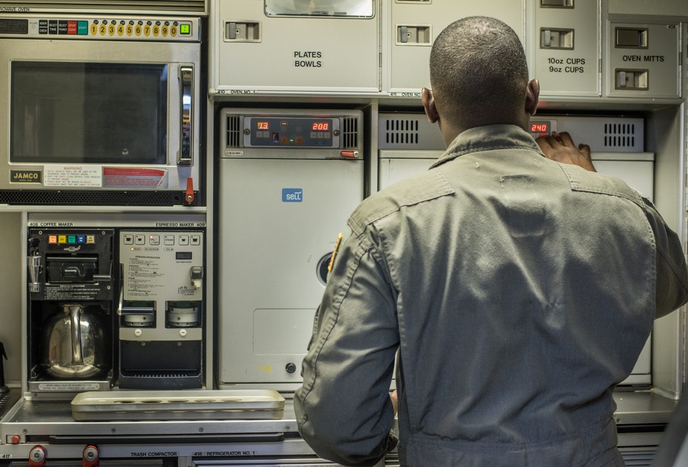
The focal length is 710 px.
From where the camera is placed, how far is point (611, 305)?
1282 mm

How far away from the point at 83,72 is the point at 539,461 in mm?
2109

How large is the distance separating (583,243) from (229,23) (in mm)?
1713

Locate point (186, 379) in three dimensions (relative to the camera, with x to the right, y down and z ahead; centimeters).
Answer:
(-58, 54, 262)

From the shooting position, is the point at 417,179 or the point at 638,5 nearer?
the point at 417,179

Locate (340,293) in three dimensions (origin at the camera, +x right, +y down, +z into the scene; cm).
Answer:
(-1, 11, 126)

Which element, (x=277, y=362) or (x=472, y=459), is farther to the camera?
(x=277, y=362)

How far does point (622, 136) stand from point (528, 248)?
74.4 inches

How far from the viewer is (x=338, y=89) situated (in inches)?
101

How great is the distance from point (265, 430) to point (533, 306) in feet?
4.57

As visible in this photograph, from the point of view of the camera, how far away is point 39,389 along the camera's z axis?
2566mm

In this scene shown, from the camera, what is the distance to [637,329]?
1316mm

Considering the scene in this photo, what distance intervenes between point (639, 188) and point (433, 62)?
70.1 inches

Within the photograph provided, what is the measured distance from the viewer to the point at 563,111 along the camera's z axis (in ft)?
9.59

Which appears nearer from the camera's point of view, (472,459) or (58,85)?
(472,459)

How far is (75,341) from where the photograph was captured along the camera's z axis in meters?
2.58

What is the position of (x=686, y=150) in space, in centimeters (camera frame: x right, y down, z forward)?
(132, -32, 272)

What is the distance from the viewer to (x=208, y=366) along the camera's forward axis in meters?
2.66

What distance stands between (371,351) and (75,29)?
6.31 feet

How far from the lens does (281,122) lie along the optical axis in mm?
2631

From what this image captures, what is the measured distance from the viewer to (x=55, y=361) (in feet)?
8.58
